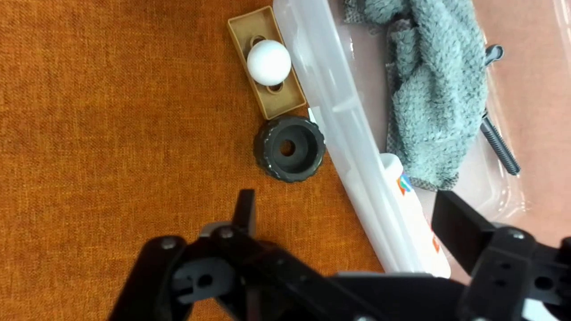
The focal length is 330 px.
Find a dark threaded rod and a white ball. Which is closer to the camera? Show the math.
Dark threaded rod: at (499, 144), depth ≈ 35.4 cm
White ball: at (269, 63), depth ≈ 26.2 cm
Comparison: 26.2 < 35.4
Closer: white ball
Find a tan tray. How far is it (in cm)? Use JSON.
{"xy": [283, 102], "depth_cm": 30.3}
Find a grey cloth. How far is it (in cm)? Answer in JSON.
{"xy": [439, 94], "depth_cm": 29.4}
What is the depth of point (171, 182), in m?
0.286
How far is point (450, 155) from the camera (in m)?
0.325
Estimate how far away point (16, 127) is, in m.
0.247
